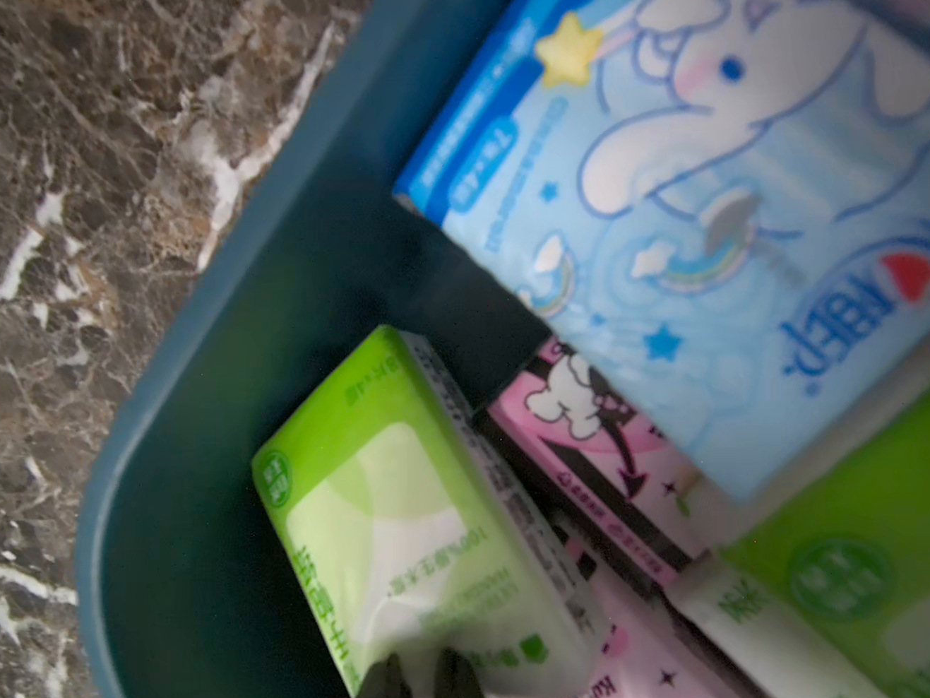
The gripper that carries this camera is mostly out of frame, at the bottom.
Measured left/right from the fingertips, the blue cartoon pack at (731, 214) sits 4.1 cm right.
For the fingers to line up with the green pack at (400, 530), the hand should shift 0.3 cm left.
In camera coordinates, the blue cartoon pack at (731, 214) has a depth of 6.3 cm.
